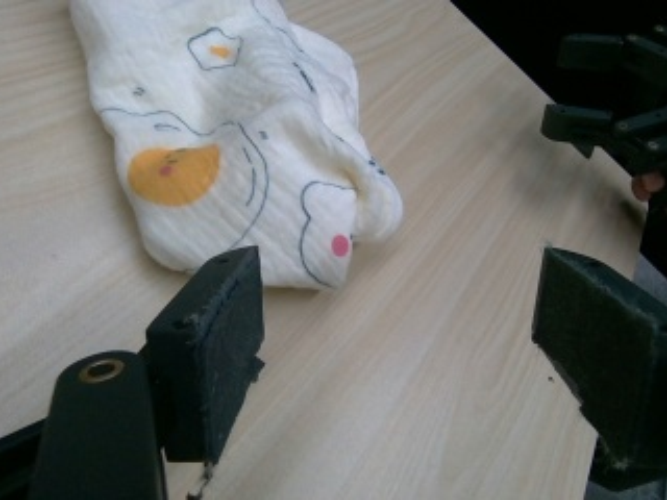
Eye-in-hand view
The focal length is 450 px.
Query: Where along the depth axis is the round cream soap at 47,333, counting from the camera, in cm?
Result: Not visible
Query: what is distance of point 559,184 to the camera
Use cm.
Result: 34.4
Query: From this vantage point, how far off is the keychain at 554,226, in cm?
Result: No keychain visible
Query: Relative to point 117,307, how far back does point 480,132 sit, in cm?
Result: 16.4
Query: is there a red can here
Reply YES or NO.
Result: NO
Query: Let me know the depth of the cloth at 232,115. Use cm.
Result: 19.2
